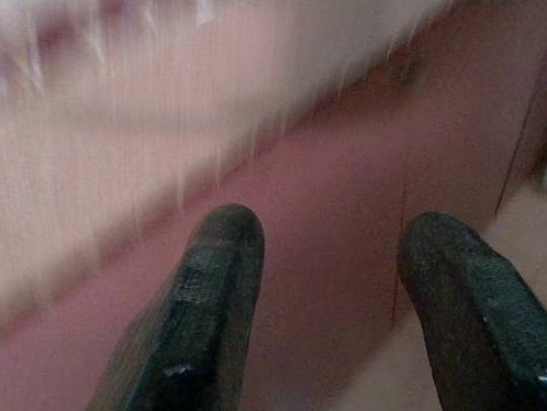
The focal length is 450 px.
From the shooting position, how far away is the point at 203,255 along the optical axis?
0.08 m

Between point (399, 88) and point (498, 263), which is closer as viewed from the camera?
point (498, 263)

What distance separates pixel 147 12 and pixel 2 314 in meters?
0.12

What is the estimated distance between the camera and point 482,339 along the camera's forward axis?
6.3cm

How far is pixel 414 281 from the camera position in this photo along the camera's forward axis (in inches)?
3.70

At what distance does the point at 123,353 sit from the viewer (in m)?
0.06

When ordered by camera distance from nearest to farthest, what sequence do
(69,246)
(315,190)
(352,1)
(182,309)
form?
(182,309) < (69,246) < (352,1) < (315,190)

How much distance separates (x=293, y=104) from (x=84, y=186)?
98mm

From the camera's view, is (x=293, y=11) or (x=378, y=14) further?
(x=378, y=14)

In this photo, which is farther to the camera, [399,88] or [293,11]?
[399,88]

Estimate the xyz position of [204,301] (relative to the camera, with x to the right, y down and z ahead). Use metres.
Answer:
(-0.010, 0.014, 0.066)

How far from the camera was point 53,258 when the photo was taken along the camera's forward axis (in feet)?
0.54

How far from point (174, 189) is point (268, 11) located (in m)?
0.08

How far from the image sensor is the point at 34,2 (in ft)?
0.44

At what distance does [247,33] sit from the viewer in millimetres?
167

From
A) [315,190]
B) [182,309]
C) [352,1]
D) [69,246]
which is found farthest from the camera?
[315,190]

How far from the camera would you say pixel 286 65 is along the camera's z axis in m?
0.19

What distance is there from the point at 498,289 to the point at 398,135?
35.4 cm

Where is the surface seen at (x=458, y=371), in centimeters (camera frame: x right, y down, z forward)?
(3.0, 2.7, 7.1)

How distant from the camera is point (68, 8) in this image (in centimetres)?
13.4

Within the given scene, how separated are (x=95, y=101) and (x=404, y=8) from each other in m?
0.16

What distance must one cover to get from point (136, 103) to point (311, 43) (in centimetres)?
8.2

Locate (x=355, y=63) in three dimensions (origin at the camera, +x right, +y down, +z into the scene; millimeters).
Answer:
(41, -71, 219)
